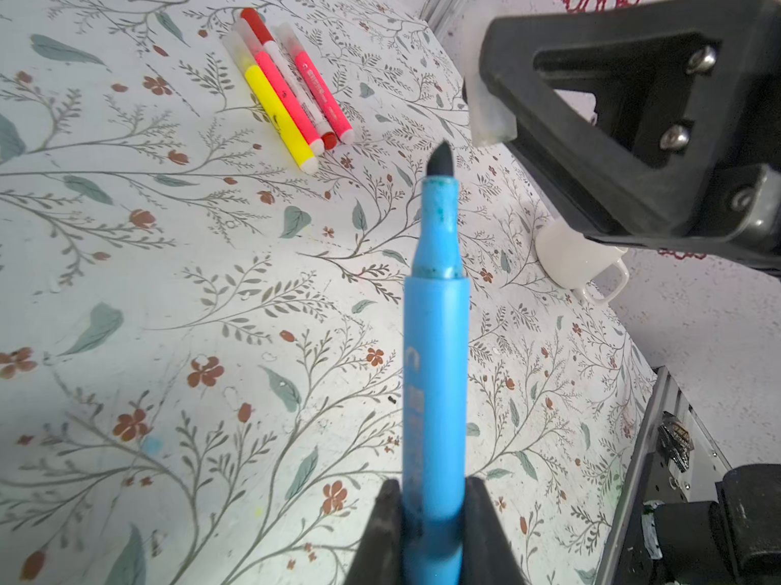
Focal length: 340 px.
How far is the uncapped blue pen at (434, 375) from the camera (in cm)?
6.9
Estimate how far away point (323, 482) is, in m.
0.196
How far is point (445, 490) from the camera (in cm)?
6.8
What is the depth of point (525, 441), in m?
0.308
